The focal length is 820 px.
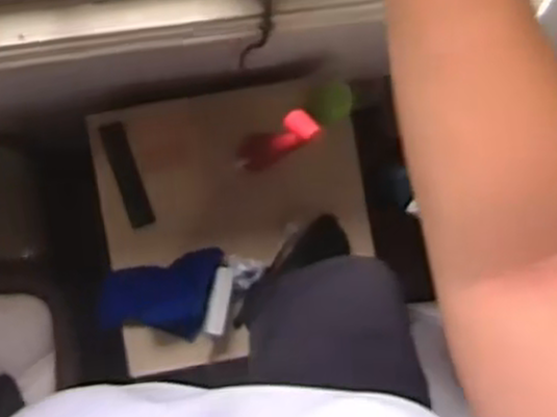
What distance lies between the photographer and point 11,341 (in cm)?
133.6

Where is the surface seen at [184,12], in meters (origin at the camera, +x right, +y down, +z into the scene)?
(-0.105, -0.216, 0.906)

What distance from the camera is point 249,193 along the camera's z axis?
1257mm

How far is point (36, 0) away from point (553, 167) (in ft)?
2.075

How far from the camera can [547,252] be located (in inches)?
14.57

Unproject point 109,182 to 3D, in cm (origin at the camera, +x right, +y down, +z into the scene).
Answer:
(-25.8, -4.0, 123.0)

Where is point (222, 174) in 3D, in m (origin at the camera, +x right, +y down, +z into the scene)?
(-0.088, -0.052, 1.253)

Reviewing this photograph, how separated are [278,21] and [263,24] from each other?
16 millimetres

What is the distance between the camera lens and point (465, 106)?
14.86 inches

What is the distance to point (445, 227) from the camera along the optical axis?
393mm

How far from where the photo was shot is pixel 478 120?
0.376 metres

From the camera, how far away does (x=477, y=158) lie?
378 mm

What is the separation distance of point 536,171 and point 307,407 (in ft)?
0.465

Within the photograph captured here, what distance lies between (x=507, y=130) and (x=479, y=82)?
0.95 inches

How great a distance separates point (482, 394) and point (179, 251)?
2.971 ft

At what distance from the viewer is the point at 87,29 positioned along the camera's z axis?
0.886 meters

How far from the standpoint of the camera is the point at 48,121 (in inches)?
54.99
